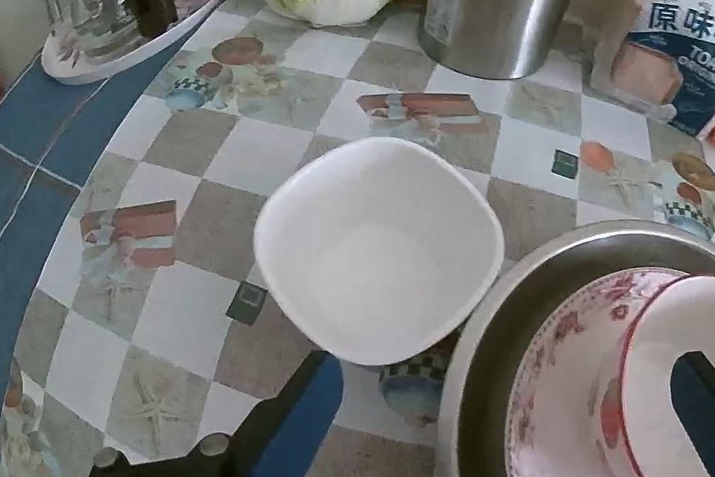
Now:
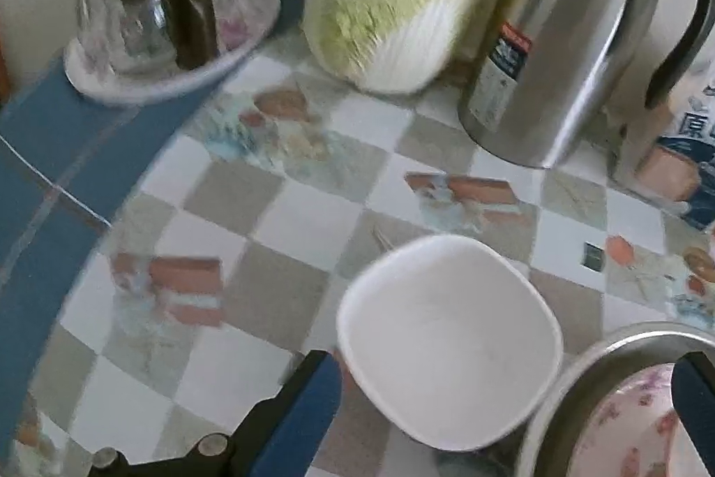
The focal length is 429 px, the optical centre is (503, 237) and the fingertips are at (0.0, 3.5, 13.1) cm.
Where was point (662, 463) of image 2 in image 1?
[616, 380]
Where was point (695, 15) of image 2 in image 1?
out of view
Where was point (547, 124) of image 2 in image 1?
[506, 31]
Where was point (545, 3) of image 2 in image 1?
out of view
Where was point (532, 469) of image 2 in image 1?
[461, 389]
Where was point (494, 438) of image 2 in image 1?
[421, 349]
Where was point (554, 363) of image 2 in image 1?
[493, 264]
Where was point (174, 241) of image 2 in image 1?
[135, 192]
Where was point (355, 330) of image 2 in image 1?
[276, 241]
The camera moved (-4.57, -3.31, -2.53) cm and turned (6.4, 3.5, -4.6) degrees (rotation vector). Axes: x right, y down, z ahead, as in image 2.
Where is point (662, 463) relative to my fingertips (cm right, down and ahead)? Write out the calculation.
In image 1: (616, 380)
Lens distortion: too large to triangulate
Depth: about 17.1 cm
Right of the camera: about 7.4 cm
Down from the camera: about 10.5 cm
Offset = (right, down, depth) - fingertips = (7.4, 10.5, 17.1) - (0.0, 3.5, 13.1) = (7.4, 7.0, 4.0) cm
Is that point where the fingertips would close? no
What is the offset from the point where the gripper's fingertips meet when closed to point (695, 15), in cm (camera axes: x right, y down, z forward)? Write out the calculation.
In image 1: out of view, so can't triangulate
Depth: about 24.4 cm
Right of the camera: about 13.2 cm
Down from the camera: about -15.3 cm
Offset = (right, down, depth) - fingertips = (13.2, -15.3, 24.4) - (0.0, 3.5, 13.1) = (13.2, -18.8, 11.3) cm
Is that point where the fingertips would close? no
